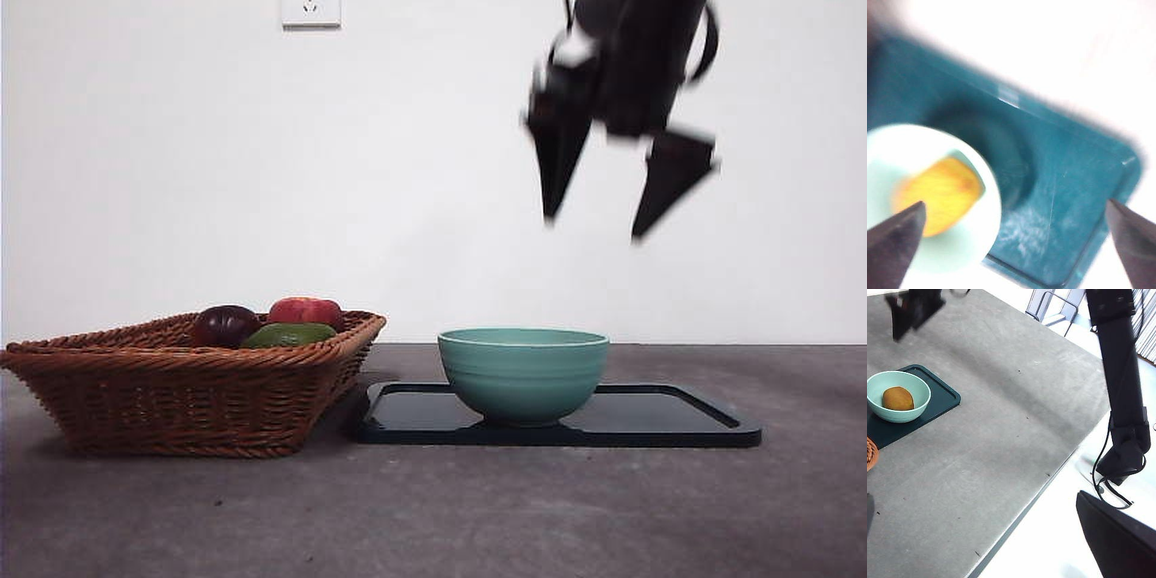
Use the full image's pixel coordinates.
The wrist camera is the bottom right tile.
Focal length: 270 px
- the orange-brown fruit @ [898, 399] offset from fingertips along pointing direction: 40.1 cm
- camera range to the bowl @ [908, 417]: 50.4 cm
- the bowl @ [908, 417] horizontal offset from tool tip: Left 12.6 cm
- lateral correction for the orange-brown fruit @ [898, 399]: Left
